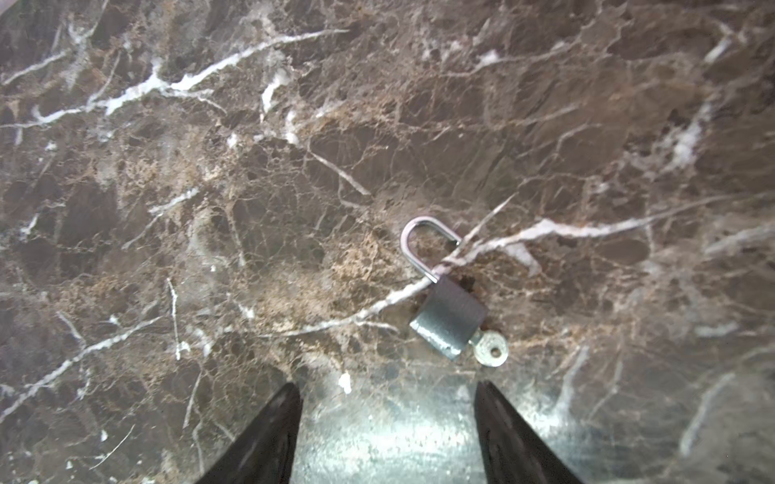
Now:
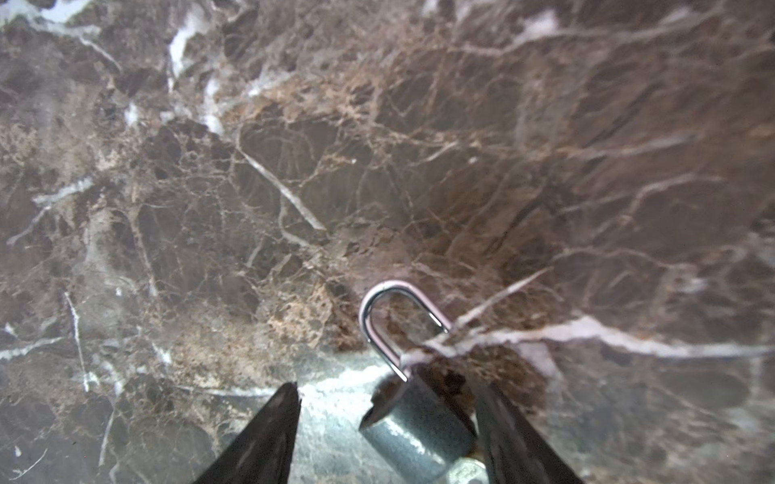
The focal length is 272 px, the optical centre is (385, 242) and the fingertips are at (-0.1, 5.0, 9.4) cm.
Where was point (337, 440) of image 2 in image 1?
[387, 350]
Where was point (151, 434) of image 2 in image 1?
[234, 384]
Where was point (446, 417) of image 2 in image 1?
[467, 298]
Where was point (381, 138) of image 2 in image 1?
[403, 131]
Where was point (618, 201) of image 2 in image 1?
[548, 146]
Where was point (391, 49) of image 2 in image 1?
[405, 80]
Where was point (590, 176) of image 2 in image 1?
[530, 134]
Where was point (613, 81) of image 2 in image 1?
[533, 81]
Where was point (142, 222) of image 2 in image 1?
[236, 212]
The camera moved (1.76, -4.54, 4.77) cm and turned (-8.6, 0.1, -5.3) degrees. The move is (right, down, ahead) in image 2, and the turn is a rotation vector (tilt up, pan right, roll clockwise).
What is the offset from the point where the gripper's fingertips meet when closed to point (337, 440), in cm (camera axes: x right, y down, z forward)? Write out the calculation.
In image 1: (387, 350)
Lens distortion: small
With the camera's turn undone = (387, 350) rotated by (8.6, -0.1, 5.3) degrees = (379, 305)
Shift in y = 305 − 440 = -135 px
Pixels from centre = 305 − 242 = 63 px
Depth = (focal length × move down − pixels from centre × move ahead) ÷ shift = (272 × (-4.54) − 63 × 4.77) ÷ (-135) = (-1234.88 − 300.51) ÷ (-135) = -1535.39 ÷ (-135) = 11.4 cm
Right of the camera ≈ -2.0 cm
Down from the camera ≈ 7.8 cm
From the fingertips = (right, down, depth) − fingertips = (-2.0, 7.8, 11.4) − (-0.1, 5.0, 9.4) = (-1.9, 2.8, 2.0) cm
Between the fingers? no
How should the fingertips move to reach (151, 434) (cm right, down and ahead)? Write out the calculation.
In image 1: (234, 384)
Lens distortion: small
With the camera's turn undone = (234, 384) rotated by (8.6, -0.1, 5.3) degrees = (232, 322)
Shift in y = 322 − 434 = -112 px
Pixels from centre = 322 − 242 = 80 px
Depth = (focal length × move down − pixels from centre × move ahead) ÷ shift = (272 × (-4.54) − 80 × 4.77) ÷ (-112) = (-1234.88 − 381.6) ÷ (-112) = -1616.48 ÷ (-112) = 14.4 cm
Right of the camera ≈ -12.5 cm
Down from the camera ≈ 9.5 cm
From the fingertips = (right, down, depth) − fingertips = (-12.5, 9.5, 14.4) − (-0.1, 5.0, 9.4) = (-12.4, 4.5, 5.0) cm
Between the fingers? no
